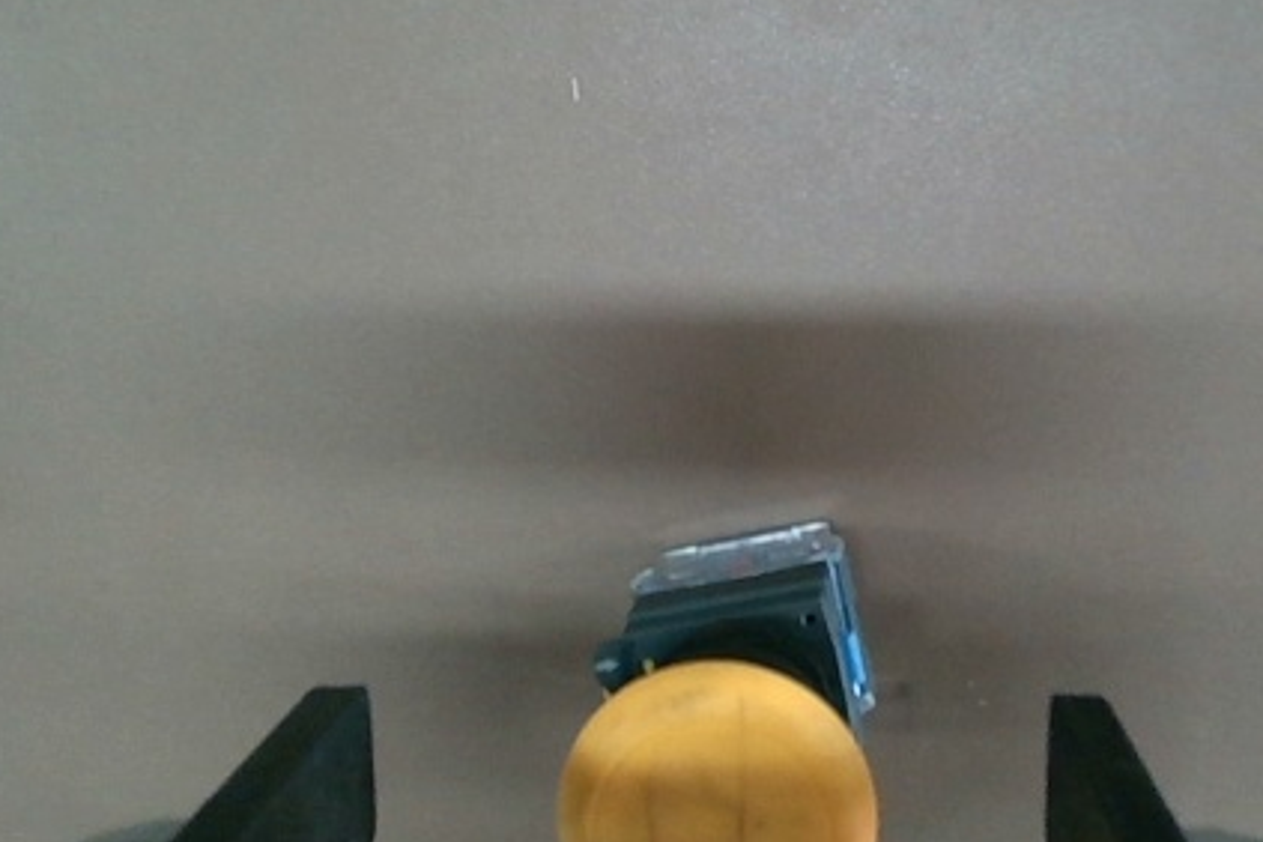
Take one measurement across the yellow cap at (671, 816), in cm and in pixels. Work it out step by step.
Physical span ≈ 3.7 cm
Edge pixels: (559, 816), (876, 816)
Span in the image = 876 − 559 = 317 px
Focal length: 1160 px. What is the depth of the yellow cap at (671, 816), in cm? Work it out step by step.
Distance = focal length × physical span / span in the image = 1160 × 3.7 / 317 = 13.5 cm
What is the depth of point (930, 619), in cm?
21.3
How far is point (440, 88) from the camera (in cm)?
20.9
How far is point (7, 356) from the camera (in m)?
0.215
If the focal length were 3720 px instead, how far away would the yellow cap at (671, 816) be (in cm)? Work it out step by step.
Distance = focal length × physical span / span in the image = 3720 × 3.7 / 317 = 43.4 cm
